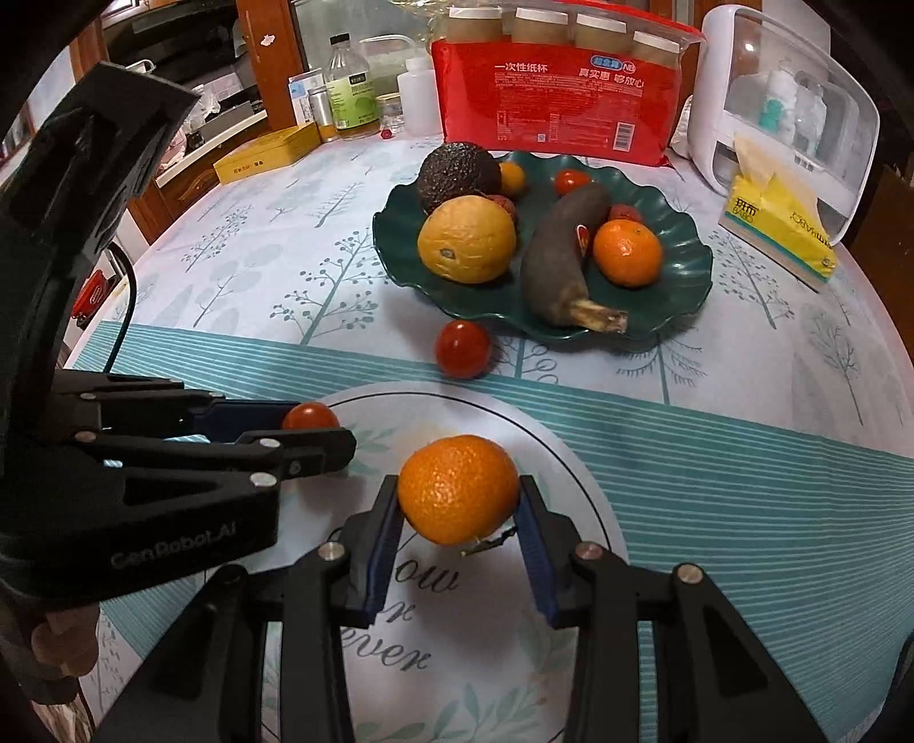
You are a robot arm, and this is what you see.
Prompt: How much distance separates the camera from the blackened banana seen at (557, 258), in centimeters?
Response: 16.4 centimeters

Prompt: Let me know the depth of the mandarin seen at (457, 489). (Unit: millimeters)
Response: 97 millimeters

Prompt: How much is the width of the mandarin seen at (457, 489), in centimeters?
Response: 3.8 centimeters

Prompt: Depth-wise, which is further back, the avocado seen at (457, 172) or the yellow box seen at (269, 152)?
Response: The yellow box

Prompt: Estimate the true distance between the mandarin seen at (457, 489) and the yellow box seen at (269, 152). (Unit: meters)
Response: 0.583 meters

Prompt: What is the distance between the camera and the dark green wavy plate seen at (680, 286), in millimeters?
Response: 178 millimeters

